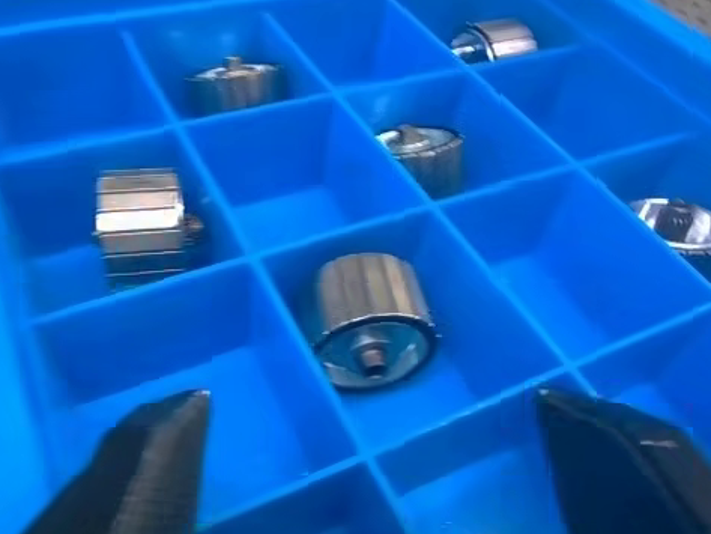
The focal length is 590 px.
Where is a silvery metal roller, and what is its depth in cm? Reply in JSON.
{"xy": [370, 328], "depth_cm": 14.0}
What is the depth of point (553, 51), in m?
0.206
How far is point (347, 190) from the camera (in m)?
0.188
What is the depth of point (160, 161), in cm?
16.7
